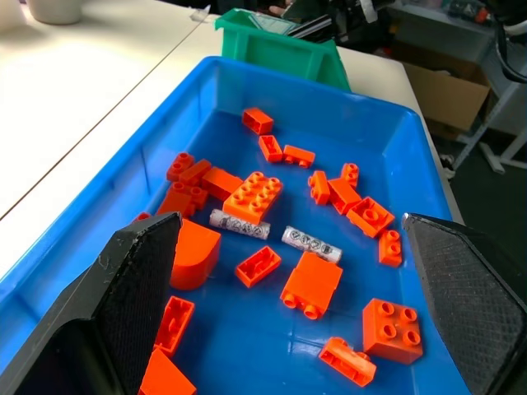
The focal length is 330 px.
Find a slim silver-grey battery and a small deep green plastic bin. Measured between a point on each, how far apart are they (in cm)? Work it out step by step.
Slim silver-grey battery: at (297, 239), depth ≈ 23.5 cm
Small deep green plastic bin: at (295, 57), depth ≈ 33.9 cm
Offset across the image ≈ 17.9 cm
Depth offset = 33.9 - 23.5 = 10.4 cm
Straight-line distance = √(offset across the image² + depth offset²) = √(17.9² + 10.4²) = 20.7 cm
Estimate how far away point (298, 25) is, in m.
0.38
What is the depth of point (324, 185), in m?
0.28
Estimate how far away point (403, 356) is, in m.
0.19
